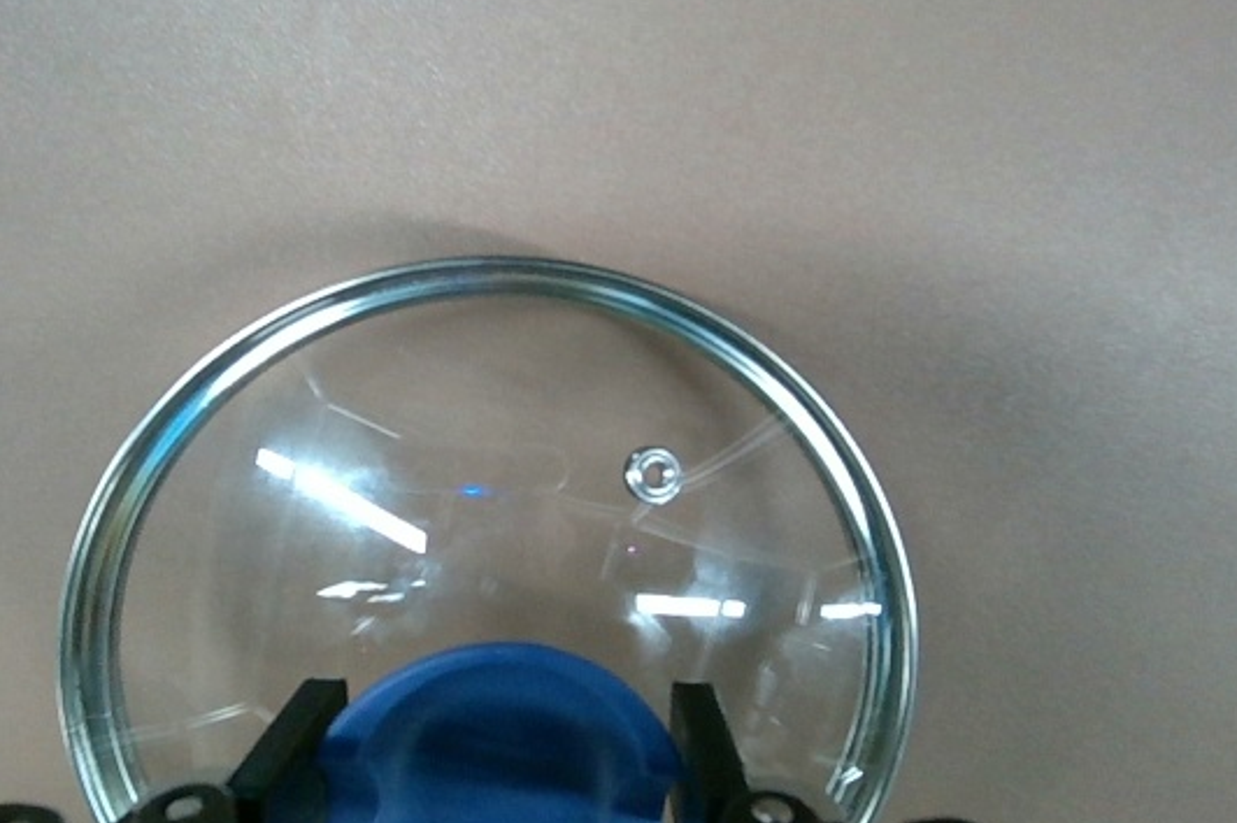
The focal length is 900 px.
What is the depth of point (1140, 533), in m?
0.213
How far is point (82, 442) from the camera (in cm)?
21.6
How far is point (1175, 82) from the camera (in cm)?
18.9
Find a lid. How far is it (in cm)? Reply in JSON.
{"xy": [454, 454], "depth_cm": 20.7}
